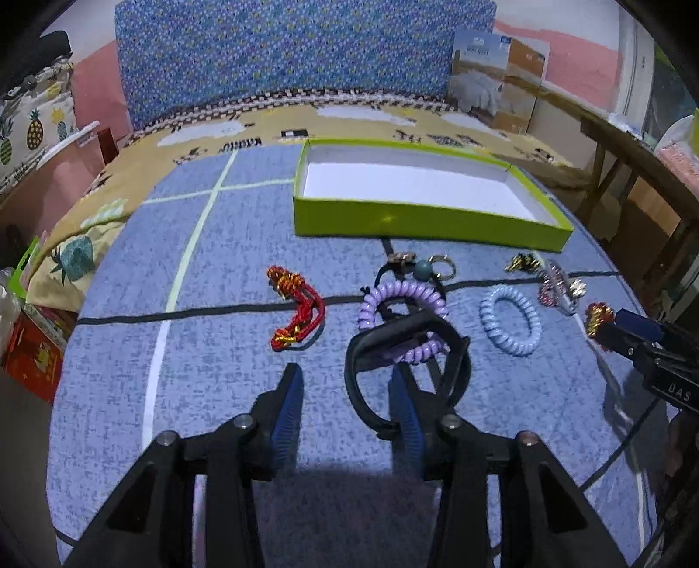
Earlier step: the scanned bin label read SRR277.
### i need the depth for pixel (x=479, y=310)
16 cm

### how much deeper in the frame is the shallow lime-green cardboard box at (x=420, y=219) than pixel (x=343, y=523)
10 cm

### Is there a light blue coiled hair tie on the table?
Yes, a light blue coiled hair tie is lying on the table.

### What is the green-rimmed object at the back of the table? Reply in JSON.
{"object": "shallow open box"}

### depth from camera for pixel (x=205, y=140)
57 cm

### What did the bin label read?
SRR277

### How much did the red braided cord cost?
Can't tell from the photo.

